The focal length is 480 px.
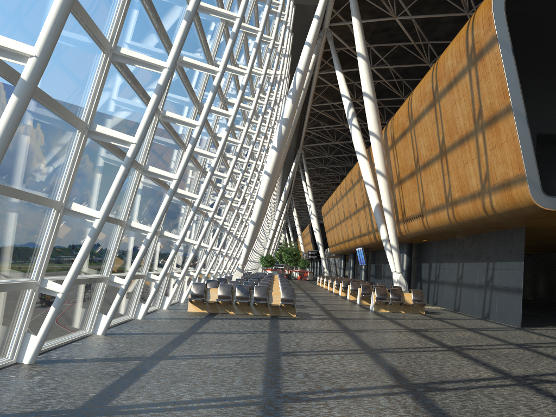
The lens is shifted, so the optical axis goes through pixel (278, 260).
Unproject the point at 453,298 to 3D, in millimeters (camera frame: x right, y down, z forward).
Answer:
(7299, 1597, 19893)

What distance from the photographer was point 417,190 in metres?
18.4

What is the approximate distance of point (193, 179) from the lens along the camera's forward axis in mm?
14179

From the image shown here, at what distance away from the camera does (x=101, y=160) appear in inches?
295

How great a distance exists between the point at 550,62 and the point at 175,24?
12.4 m

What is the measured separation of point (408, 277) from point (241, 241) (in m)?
9.64

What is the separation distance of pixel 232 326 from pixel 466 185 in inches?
315

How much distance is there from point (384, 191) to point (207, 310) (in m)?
10.8

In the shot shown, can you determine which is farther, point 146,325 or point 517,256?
point 517,256

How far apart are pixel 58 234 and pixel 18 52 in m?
3.41

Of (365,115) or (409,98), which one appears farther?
(365,115)

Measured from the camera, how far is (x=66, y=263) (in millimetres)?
7353

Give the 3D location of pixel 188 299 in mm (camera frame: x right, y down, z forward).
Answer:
(-3500, 1539, 18643)

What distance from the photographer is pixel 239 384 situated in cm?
593

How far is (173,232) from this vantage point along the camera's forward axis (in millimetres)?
13702

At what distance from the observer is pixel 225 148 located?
17.4 metres

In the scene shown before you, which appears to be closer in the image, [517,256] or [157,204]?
[157,204]

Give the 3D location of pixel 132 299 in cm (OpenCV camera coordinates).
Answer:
(-353, 96, 1160)

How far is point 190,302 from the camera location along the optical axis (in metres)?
14.4

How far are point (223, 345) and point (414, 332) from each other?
5440 mm

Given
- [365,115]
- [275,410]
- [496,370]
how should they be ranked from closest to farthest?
1. [275,410]
2. [496,370]
3. [365,115]

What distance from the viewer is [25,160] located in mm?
5471

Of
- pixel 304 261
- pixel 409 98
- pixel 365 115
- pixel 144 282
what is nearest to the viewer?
pixel 144 282
